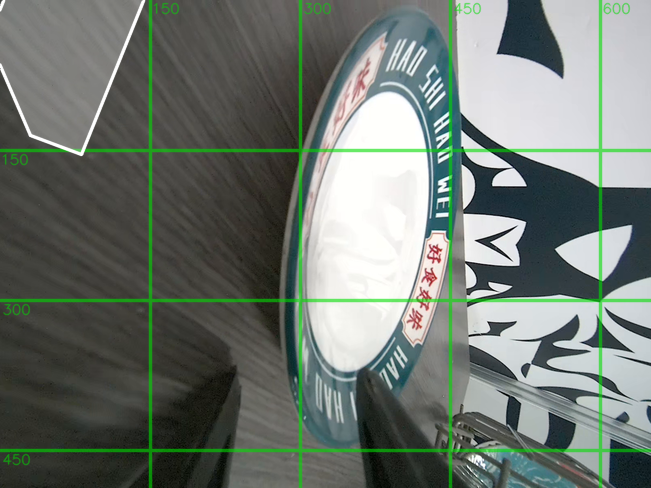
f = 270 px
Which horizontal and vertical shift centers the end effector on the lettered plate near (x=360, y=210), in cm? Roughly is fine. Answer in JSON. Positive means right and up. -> {"right_cm": 3, "up_cm": 4}
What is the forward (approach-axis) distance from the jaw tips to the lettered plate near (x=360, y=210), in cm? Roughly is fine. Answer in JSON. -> {"value_cm": 7}
